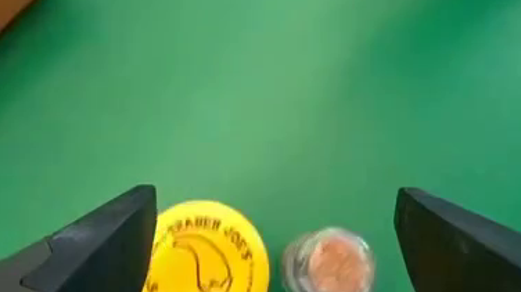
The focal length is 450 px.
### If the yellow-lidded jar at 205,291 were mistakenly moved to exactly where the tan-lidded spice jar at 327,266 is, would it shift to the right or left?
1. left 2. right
2

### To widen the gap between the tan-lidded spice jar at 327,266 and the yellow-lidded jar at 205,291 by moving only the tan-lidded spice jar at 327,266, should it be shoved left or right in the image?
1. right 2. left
1

